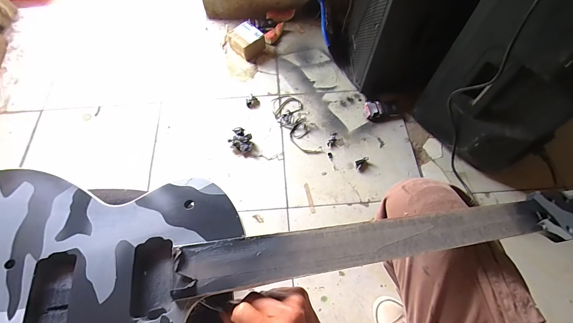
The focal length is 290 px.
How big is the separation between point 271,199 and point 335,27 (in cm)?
69.0

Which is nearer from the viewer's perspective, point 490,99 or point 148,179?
point 490,99

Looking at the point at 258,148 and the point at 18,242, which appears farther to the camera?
the point at 258,148

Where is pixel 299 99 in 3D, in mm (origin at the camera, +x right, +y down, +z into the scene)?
(45, -208, 957)

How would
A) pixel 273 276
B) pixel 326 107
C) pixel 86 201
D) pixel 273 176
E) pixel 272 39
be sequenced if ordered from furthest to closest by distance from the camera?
pixel 272 39 → pixel 326 107 → pixel 273 176 → pixel 86 201 → pixel 273 276

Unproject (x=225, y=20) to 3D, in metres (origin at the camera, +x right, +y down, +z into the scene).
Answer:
(-0.240, -0.552, 1.123)

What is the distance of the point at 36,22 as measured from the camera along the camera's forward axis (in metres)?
1.140

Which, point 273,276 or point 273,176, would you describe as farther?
point 273,176

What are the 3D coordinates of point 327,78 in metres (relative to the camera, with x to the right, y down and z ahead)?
(0.142, -0.291, 1.002)

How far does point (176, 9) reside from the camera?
1188mm

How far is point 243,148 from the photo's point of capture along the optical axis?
86.5 cm

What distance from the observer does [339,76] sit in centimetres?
99.7

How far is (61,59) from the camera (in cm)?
105.0

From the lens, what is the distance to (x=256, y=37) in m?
0.995

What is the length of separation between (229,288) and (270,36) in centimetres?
96.0

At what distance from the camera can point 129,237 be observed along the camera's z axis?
1.085 feet

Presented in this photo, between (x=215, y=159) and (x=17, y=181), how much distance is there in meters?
0.540

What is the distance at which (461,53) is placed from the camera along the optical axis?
0.660 meters

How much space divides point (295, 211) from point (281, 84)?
0.451 m

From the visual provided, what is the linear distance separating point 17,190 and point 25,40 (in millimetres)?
1110

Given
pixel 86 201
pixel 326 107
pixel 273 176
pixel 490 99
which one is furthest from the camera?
pixel 326 107

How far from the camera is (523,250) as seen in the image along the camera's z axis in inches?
28.89

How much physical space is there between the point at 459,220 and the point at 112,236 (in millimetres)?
424
